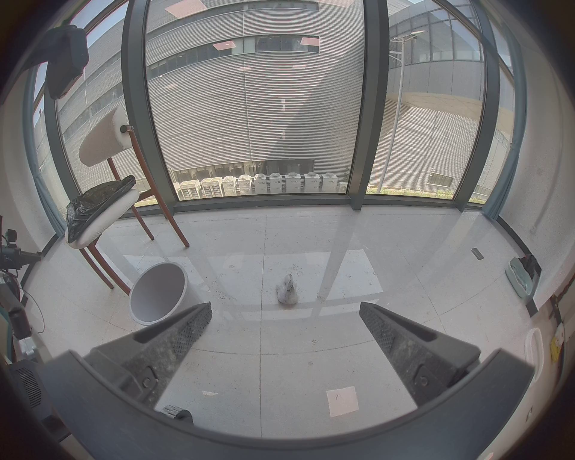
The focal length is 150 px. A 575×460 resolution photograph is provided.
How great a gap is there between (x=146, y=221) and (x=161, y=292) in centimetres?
96.7

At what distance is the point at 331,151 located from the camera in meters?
0.981

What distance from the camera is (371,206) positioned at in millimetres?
1178

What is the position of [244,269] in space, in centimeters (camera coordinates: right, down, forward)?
(-21.1, 18.6, 73.2)

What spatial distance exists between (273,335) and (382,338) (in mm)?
550

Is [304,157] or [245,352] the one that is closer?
[245,352]

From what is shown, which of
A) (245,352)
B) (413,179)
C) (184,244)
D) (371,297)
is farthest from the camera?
(413,179)

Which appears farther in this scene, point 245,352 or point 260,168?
point 260,168

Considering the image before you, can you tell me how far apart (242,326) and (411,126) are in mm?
1615

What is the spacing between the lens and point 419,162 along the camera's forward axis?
39.19 inches

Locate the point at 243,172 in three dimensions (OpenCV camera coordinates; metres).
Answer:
(-0.313, -0.421, 1.054)

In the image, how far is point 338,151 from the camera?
97.8 centimetres

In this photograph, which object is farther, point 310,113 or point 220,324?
point 310,113

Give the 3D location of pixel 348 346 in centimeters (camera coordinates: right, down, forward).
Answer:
(21.9, 41.2, 44.9)

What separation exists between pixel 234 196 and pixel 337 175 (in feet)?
2.674

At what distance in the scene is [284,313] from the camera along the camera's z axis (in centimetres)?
56.7

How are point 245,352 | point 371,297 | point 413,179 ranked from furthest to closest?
1. point 413,179
2. point 371,297
3. point 245,352

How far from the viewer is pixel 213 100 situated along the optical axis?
711 mm

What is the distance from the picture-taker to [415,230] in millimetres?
929

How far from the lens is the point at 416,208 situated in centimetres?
117.2

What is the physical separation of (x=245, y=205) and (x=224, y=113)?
25.88 inches

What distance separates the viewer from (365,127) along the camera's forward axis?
2.574ft

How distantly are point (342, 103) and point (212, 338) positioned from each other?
1.386 metres
